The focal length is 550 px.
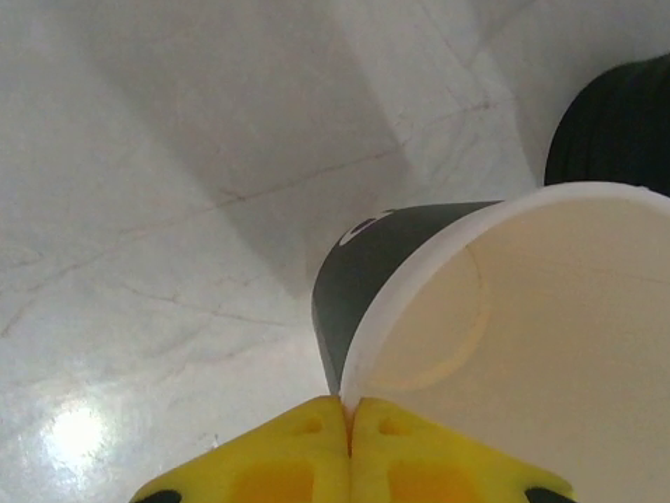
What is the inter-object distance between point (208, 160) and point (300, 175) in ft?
0.101

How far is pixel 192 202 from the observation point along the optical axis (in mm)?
174

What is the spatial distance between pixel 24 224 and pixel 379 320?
0.396 ft

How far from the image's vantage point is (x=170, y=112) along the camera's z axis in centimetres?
16.4

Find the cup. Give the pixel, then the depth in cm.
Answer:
(579, 362), 14.2 cm

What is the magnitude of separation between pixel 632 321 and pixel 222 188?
0.122 metres

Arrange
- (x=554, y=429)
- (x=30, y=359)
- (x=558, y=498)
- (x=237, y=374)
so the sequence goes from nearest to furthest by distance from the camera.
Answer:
(x=558, y=498) < (x=554, y=429) < (x=30, y=359) < (x=237, y=374)

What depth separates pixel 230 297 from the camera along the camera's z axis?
0.613 feet

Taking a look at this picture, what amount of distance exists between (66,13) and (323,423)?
0.438ft

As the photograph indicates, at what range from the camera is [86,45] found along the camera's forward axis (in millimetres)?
152

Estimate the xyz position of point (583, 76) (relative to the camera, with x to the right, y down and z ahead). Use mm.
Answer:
(98, -69, 212)

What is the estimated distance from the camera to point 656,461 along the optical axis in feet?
0.395

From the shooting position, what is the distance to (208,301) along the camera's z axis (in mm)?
184

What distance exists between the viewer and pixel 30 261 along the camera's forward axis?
0.163m

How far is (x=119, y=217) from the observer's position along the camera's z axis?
16.8cm

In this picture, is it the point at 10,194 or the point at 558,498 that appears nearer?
the point at 558,498

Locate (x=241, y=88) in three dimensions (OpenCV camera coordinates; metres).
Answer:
(-0.029, -0.051, 0.169)

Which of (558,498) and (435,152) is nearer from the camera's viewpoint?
(558,498)
